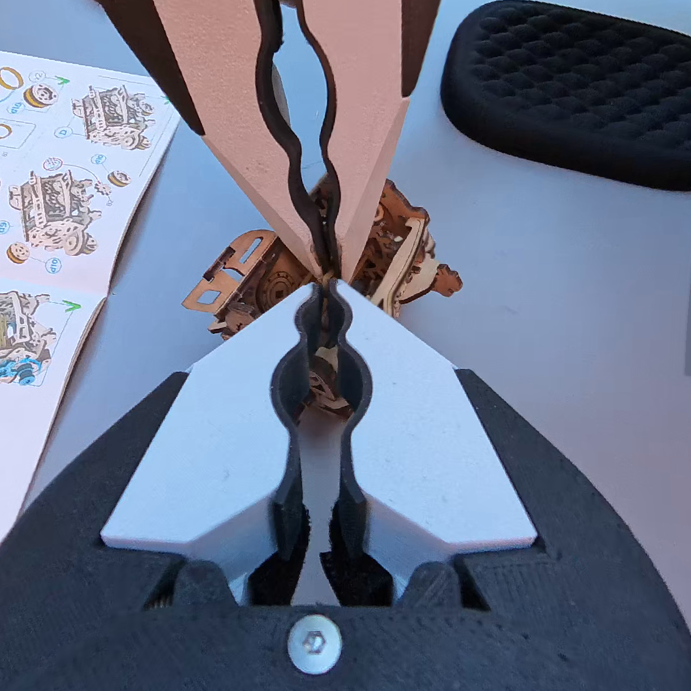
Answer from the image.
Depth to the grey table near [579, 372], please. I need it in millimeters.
about 232 mm
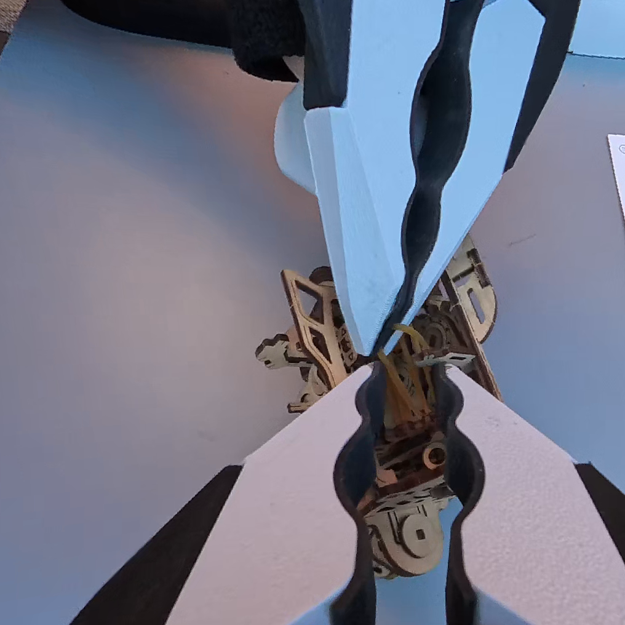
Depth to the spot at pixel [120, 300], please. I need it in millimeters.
about 249 mm
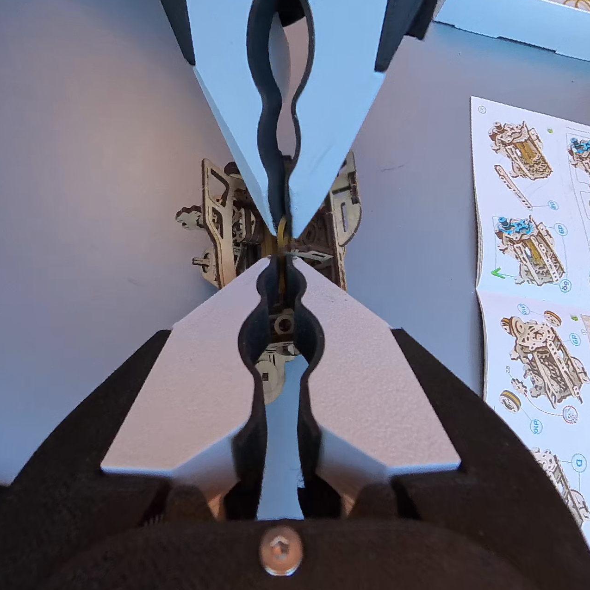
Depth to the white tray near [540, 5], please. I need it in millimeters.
about 280 mm
